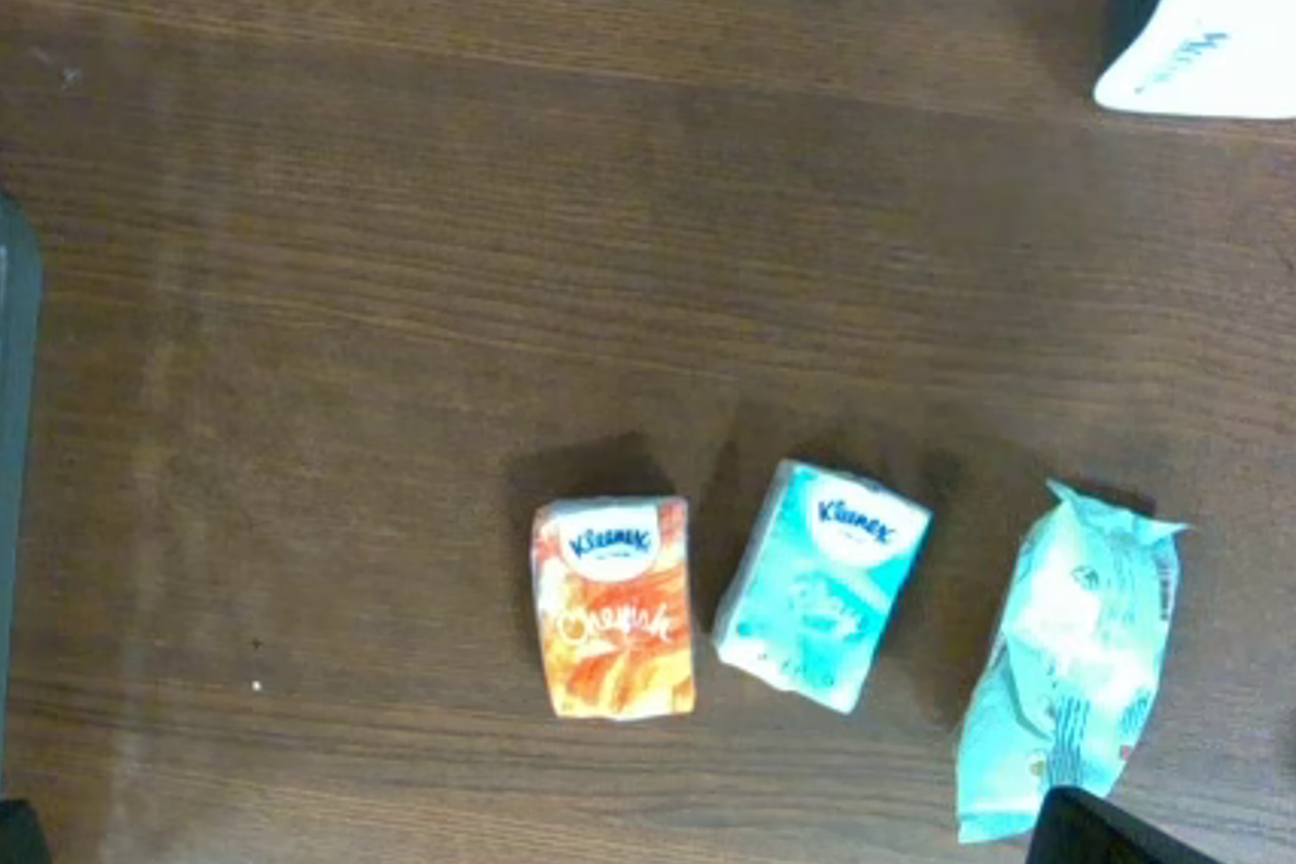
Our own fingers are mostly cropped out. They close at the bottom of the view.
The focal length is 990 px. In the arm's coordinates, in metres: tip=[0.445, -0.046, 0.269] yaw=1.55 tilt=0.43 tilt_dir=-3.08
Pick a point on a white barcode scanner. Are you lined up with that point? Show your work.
White barcode scanner: pixel (1251, 31)
Spot straight below the gripper: (571, 581)
Offset right in the image ≈ 0.209 m
Offset up in the image ≈ 0.177 m
Image right, in the arm's axes = (cos(yaw), sin(yaw)) = (cos(1.55), sin(1.55)) = (0.021, 1.000)
Image up, in the arm's axes = (-sin(yaw), cos(yaw)) = (-1.000, 0.021)
Move = offset right × image right + offset up × image up = 0.209 × (0.021, 1.000) + 0.177 × (-1.000, 0.021) = (-0.173, 0.213) m
New position = tip + move = (0.445, -0.046) + (-0.173, 0.213) = (0.272, 0.167) m
Distance to move = √((-0.173)² + 0.213²) = 0.274 m
Lined up (within 0.02 m)? 0.274 ≥ 0.02, so no
